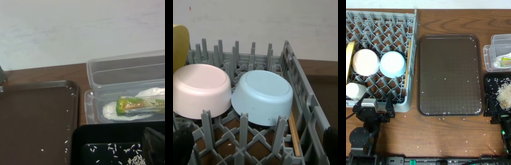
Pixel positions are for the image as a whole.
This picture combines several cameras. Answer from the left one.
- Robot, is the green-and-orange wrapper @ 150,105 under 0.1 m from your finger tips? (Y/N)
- N
